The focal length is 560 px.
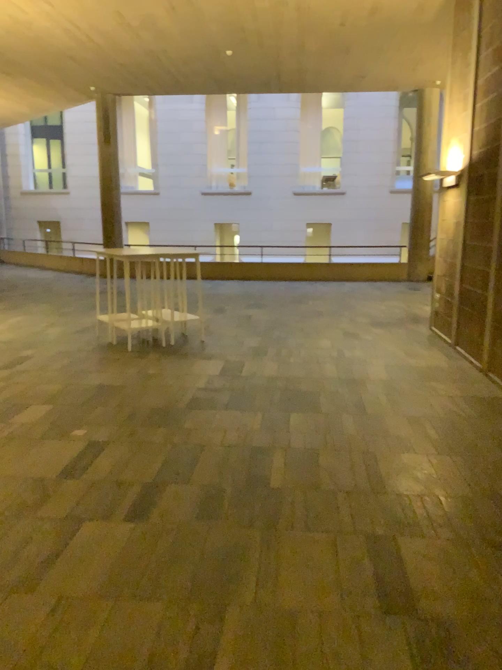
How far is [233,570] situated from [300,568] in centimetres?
31

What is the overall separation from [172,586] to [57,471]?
1410 millimetres

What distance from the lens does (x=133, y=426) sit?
4266 millimetres

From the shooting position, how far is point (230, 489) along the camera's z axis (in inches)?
130

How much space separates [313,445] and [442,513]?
1086mm

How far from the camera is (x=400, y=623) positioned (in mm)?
2215

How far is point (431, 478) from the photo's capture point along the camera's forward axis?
11.3 ft

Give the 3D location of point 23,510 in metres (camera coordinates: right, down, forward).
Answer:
(-1.24, 1.00, 3.06)

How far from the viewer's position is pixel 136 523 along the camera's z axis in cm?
293

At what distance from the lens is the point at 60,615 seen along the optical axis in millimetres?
2252

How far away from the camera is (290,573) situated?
99.4 inches

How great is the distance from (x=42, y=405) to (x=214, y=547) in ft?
8.32

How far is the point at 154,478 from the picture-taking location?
3422 mm

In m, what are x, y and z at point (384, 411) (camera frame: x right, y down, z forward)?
(1.11, 0.69, 4.64)

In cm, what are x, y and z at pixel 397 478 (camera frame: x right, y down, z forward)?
(91, 93, 344)

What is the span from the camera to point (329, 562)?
261 centimetres

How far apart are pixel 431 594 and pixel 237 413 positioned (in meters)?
2.40
